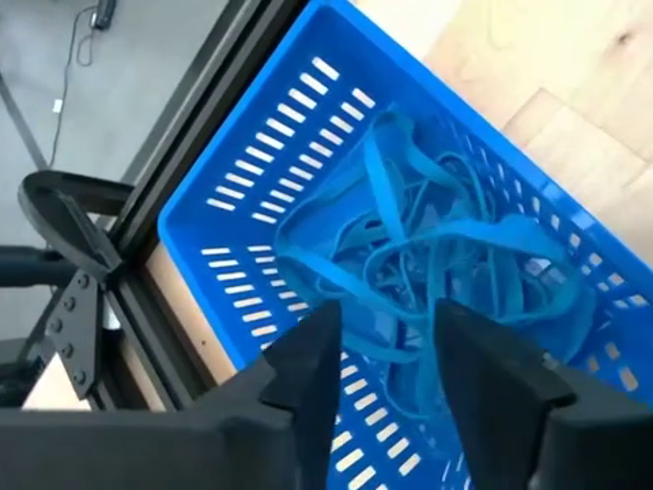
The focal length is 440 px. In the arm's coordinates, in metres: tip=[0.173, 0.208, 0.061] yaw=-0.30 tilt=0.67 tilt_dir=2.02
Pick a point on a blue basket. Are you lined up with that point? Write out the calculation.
Blue basket: pixel (314, 162)
Where the gripper would land if it went straight down: (457, 318)
Gap right in the picture ≈ -0.059 m
Gap up in the picture ≈ 0.068 m
Picture right, in the arm's axes = (cos(yaw), sin(yaw)) = (cos(-0.30), sin(-0.30)) = (0.955, -0.296)
Picture up, in the arm's axes = (-sin(yaw), cos(yaw)) = (0.296, 0.955)
Move = gap right * picture right + gap up * picture up = -0.059 * (0.955, -0.296) + 0.068 * (0.296, 0.955) = (-0.036, 0.082) m
Target = tip + move = (0.173, 0.208) + (-0.036, 0.082) = (0.137, 0.290) m
Length of the move = sqrt((-0.036)^2 + 0.082^2) = 0.090 m
Lined up (within 0.02 m)? 0.090 >= 0.02, so no
